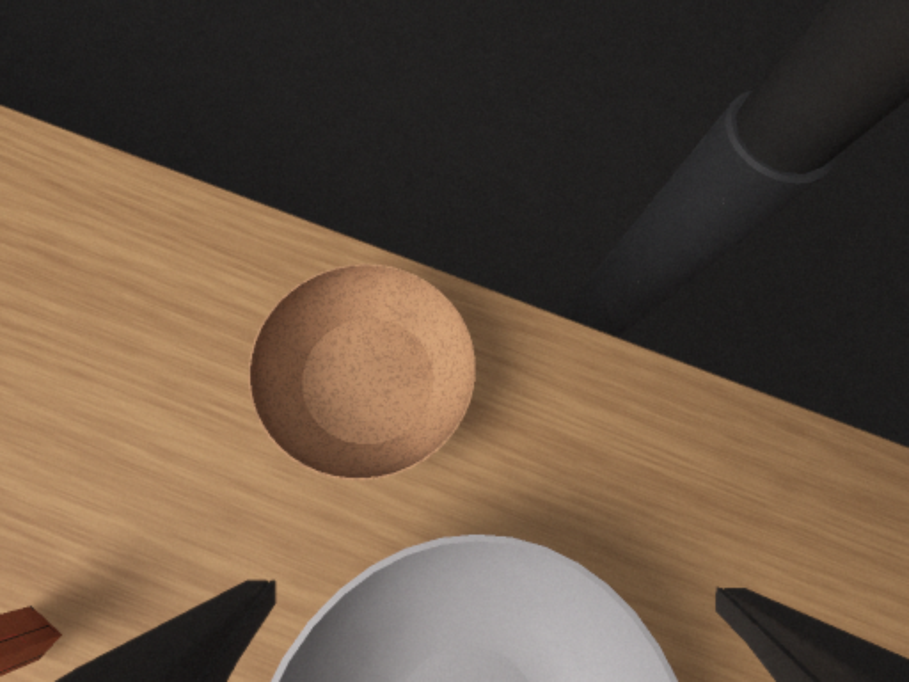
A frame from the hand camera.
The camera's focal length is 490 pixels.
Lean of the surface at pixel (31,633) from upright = 0 degrees
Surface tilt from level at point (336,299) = 51 degrees
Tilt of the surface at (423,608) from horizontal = 34 degrees
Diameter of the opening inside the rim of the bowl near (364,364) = 12.0 cm
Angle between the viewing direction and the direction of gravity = 19 degrees
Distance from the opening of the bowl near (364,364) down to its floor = 3.2 cm
